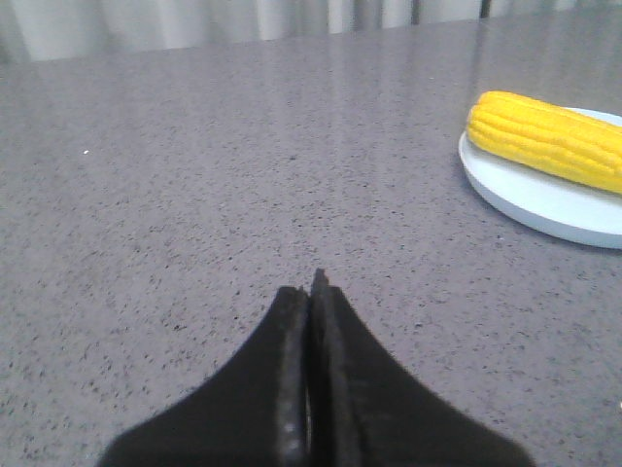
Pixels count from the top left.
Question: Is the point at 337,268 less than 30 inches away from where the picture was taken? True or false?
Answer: True.

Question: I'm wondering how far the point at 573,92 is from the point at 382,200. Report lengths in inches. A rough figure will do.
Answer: 12 inches.

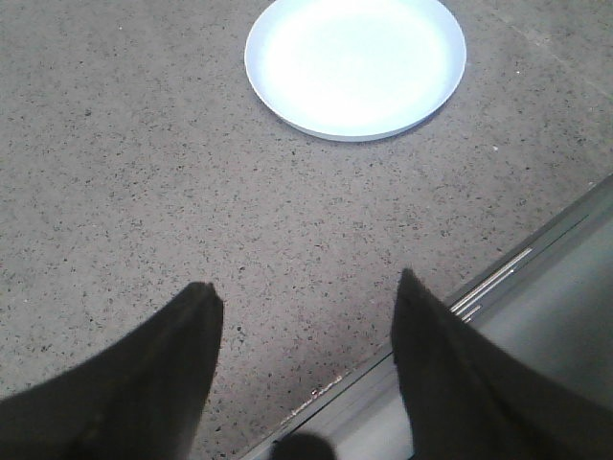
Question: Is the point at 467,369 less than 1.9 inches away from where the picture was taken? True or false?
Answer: False.

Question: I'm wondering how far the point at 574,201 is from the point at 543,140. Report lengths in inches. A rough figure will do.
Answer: 2 inches.

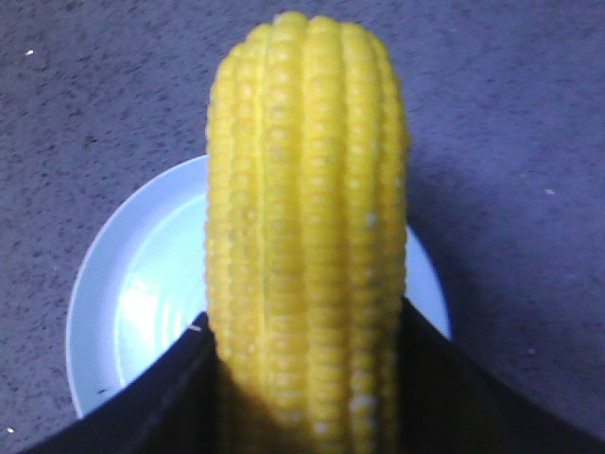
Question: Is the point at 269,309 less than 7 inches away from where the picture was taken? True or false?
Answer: True.

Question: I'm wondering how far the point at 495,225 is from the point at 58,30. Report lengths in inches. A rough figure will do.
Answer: 11 inches.

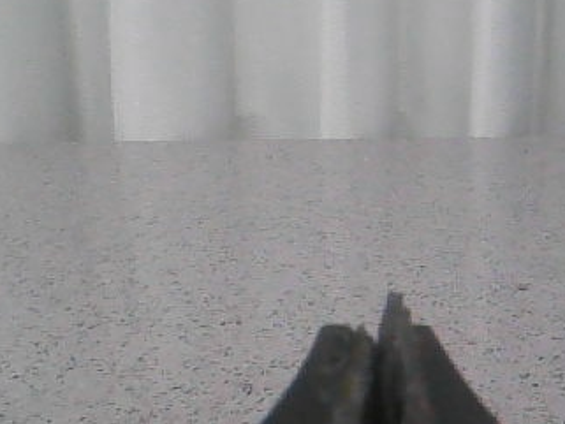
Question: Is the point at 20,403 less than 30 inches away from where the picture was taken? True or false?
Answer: True.

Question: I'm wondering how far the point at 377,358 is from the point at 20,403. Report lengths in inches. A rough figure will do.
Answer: 10 inches.

